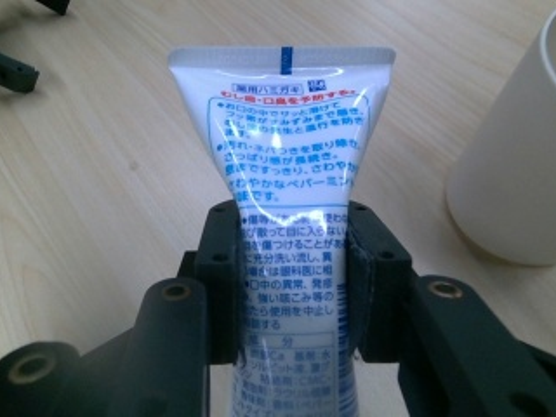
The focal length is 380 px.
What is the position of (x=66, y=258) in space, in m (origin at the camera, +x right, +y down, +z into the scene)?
(-0.120, 0.028, 0.206)

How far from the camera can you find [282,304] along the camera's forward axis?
0.283 feet

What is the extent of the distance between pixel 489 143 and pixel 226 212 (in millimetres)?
121

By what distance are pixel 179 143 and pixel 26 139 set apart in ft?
0.358

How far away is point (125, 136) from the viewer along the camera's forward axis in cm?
24.4

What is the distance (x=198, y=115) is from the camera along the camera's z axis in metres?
0.098

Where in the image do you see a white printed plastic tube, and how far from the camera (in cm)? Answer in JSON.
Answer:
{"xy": [287, 157], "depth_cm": 9.3}

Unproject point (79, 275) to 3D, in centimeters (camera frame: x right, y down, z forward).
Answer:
(-11.0, 3.7, 20.0)

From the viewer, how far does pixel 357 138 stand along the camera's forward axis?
0.095 m

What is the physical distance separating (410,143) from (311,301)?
0.173 metres

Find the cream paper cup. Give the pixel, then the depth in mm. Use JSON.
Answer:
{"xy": [546, 138], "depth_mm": 127}

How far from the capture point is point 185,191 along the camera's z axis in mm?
223

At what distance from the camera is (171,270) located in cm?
20.0

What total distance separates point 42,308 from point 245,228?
16.2cm

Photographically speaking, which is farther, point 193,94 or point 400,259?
point 193,94

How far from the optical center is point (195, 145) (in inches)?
9.35

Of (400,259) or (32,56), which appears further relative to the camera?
(32,56)

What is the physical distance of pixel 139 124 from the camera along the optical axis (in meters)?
0.248

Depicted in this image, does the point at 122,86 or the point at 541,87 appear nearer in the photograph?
the point at 541,87
